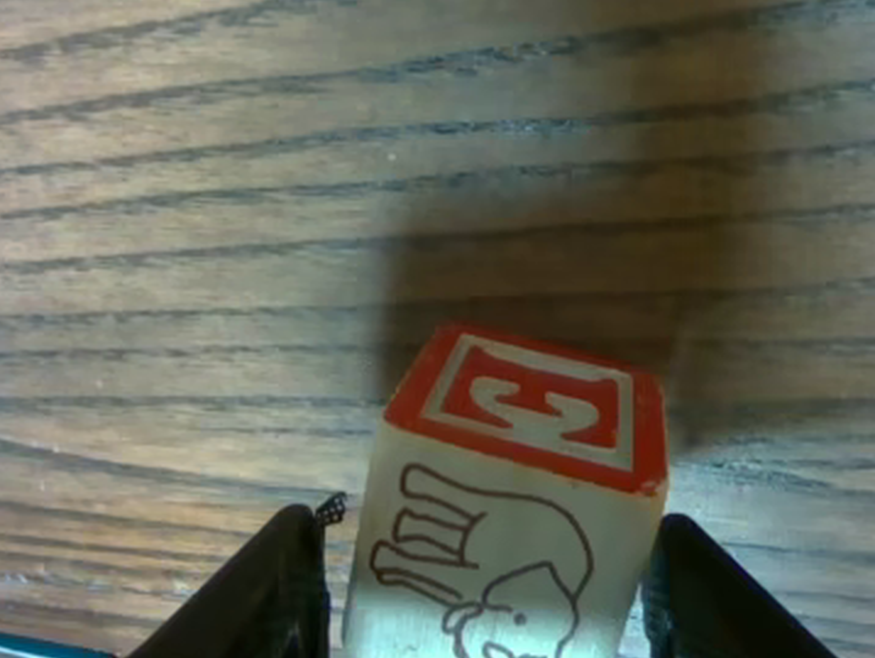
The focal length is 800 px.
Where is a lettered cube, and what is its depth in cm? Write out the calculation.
Position in the image: (516, 478)
Edge pixels: (368, 479), (645, 558)
Apparent size = √((645 − 368)² + (558 − 479)²) = 288 px
Real size ≈ 2.9 cm
Distance from the camera = focal length × real size / apparent size = 800 × 2.9 / 288 = 8.1 cm
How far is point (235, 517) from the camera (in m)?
0.124
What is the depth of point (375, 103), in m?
0.099
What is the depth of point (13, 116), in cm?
10.8
